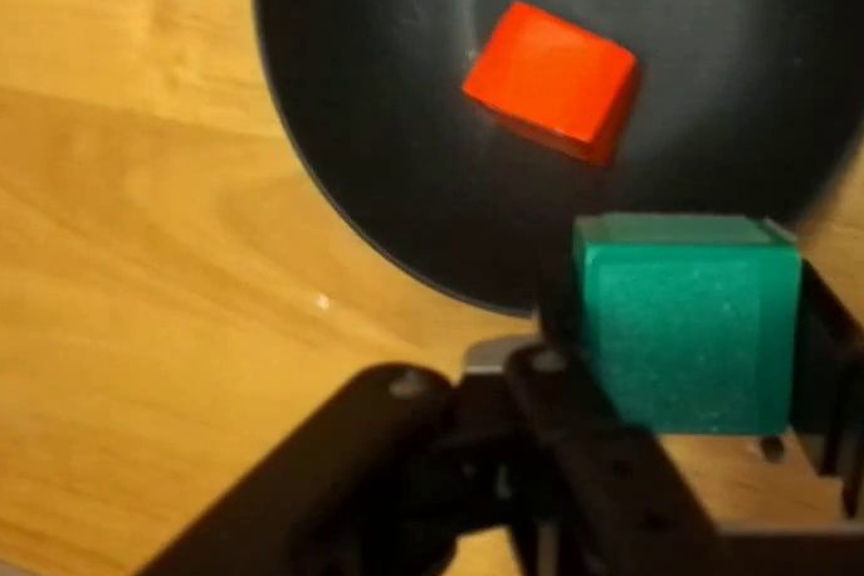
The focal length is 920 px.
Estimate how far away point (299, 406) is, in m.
0.371
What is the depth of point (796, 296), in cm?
14.6
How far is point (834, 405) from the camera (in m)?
0.138
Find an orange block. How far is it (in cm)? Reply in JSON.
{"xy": [553, 74], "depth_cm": 26.7}
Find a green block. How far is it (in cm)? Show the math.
Pixel: (688, 278)
Edge pixels: (682, 433), (688, 217)
Apparent size = √((688 - 682)² + (433 - 217)²) = 216 px
Physical size ≈ 3.6 cm
Distance = focal length × physical size / apparent size = 920 × 3.6 / 216 = 15.3 cm
